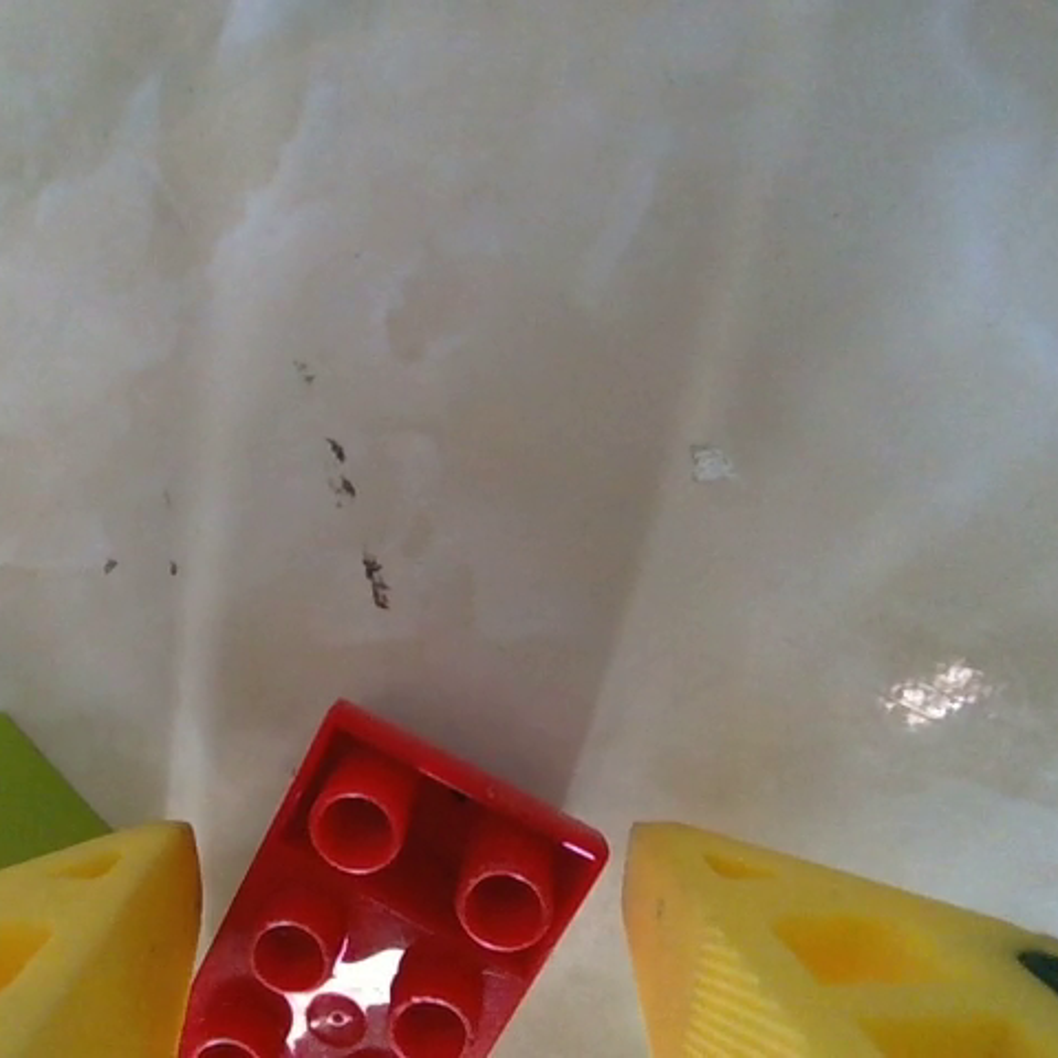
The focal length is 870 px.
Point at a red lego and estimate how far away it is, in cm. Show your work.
Pixel: (386, 937)
Edge pixels: (248, 871), (516, 1008)
Size in pixels = √((516 - 248)² + (1008 - 871)²) = 301 px
Real size ≈ 3.1 cm
Depth = focal length × real size / size in pixels = 870 × 3.1 / 301 = 9.0 cm
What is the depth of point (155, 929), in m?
0.079
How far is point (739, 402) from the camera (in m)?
0.094
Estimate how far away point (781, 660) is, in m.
0.098
